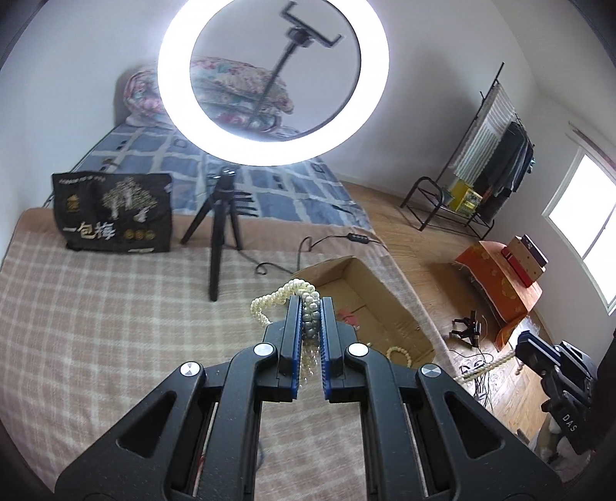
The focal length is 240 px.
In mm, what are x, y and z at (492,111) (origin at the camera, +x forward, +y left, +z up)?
(1254, -1487, 1062)

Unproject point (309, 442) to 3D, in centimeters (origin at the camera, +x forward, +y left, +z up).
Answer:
(23.4, -0.1, -26.5)

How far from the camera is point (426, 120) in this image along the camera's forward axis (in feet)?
5.409

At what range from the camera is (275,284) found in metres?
0.425

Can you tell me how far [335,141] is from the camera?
0.936ft

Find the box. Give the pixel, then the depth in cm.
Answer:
[385,297], 43.9 cm

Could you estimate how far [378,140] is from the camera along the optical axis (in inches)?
67.31

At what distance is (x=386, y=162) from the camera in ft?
6.197

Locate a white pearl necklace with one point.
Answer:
(280, 296)

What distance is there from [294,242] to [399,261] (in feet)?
3.163

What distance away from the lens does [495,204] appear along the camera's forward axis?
6.198ft

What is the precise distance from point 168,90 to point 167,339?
31.1 centimetres

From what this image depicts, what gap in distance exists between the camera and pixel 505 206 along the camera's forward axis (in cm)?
219.5

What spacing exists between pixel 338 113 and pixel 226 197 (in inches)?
7.41

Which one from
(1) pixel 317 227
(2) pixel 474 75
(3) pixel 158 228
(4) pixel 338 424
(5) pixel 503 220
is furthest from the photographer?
(5) pixel 503 220

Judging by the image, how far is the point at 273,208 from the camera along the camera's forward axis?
25.04 inches

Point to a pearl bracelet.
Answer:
(398, 353)

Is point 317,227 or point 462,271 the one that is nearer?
point 317,227

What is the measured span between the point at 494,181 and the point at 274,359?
2.433m

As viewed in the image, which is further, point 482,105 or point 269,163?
point 482,105
